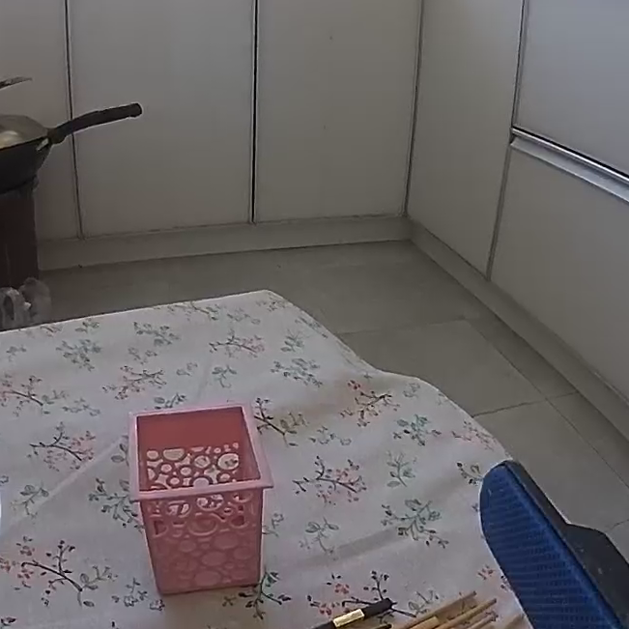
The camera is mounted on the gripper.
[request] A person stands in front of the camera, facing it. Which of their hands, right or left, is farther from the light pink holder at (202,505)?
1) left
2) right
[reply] 1) left
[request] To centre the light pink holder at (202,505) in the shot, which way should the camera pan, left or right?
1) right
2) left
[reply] 2) left
